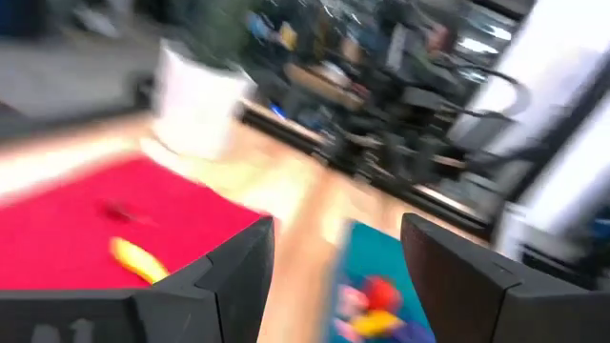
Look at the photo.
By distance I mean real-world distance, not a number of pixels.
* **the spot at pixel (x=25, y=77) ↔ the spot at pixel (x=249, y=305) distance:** 2.91 m
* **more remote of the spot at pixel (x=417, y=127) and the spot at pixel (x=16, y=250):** The spot at pixel (x=417, y=127)
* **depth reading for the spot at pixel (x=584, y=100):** 0.58 m
